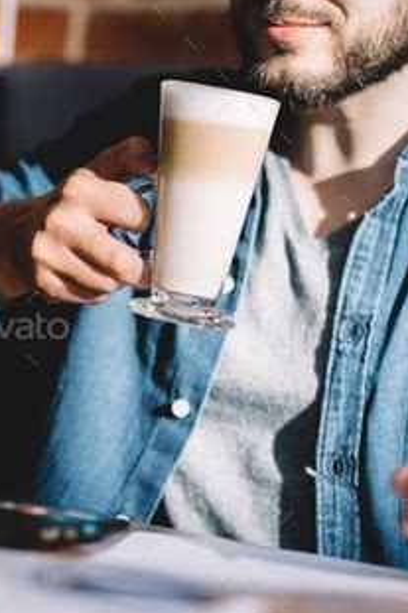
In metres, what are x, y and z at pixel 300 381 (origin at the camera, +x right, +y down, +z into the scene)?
(0.11, 0.08, 1.48)

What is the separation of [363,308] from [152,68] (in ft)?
1.75

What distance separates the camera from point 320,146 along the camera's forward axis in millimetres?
1656

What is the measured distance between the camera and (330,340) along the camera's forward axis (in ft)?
4.86

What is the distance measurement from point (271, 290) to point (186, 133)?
1.12 feet

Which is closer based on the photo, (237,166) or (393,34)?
(237,166)

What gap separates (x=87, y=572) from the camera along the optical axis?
29.0 inches

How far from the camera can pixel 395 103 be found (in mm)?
1660

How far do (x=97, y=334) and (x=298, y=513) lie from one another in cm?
33

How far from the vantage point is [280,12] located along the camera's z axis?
1564 mm

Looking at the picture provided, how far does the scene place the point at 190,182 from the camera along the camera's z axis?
4.10 feet

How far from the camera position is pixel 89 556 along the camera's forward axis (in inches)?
31.1

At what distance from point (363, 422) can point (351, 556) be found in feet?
0.47

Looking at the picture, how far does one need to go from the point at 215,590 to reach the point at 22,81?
51.2 inches

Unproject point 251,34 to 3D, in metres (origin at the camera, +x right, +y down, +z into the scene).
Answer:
(0.06, -0.33, 1.60)

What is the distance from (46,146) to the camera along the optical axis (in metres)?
1.77

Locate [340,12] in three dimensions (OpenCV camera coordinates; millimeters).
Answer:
(162, -350, 1579)

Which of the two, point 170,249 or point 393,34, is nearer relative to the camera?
point 170,249

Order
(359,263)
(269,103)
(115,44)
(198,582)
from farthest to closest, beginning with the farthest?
(115,44) > (359,263) > (269,103) > (198,582)

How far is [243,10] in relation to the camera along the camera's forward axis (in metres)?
1.61

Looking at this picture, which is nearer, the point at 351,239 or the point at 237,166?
the point at 237,166

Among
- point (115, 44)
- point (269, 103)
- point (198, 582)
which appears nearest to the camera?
point (198, 582)

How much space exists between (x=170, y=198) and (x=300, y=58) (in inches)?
15.7
